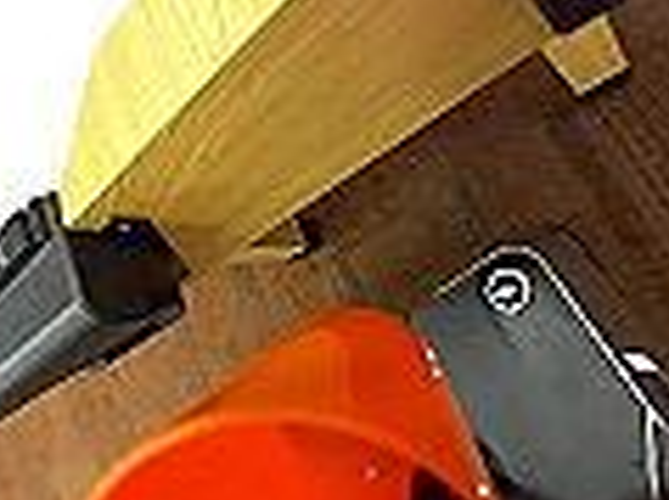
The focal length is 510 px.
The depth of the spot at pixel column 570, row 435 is 0.57m.
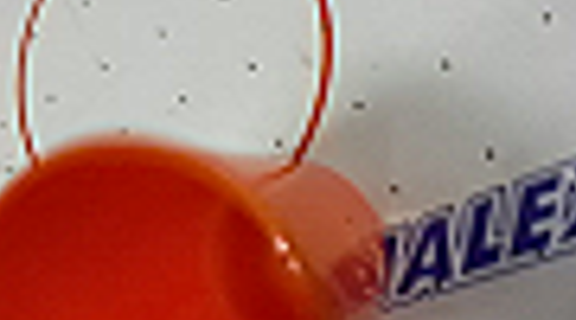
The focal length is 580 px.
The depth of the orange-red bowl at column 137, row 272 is 0.13m.
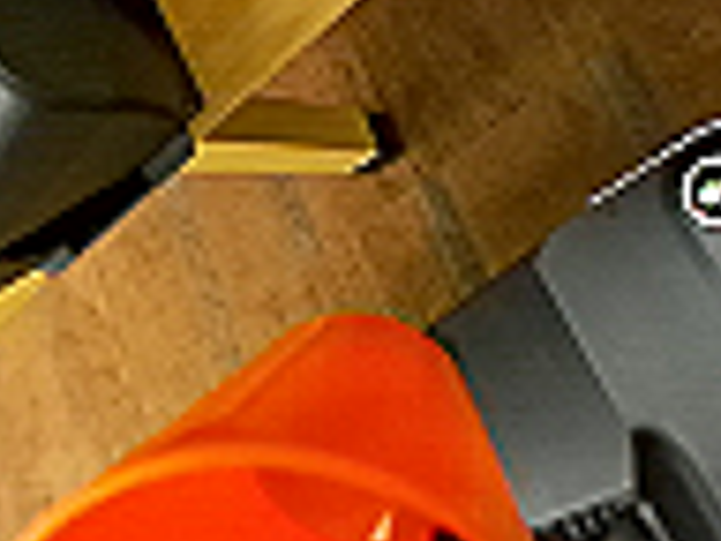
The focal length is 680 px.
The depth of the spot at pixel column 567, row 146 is 0.88m.
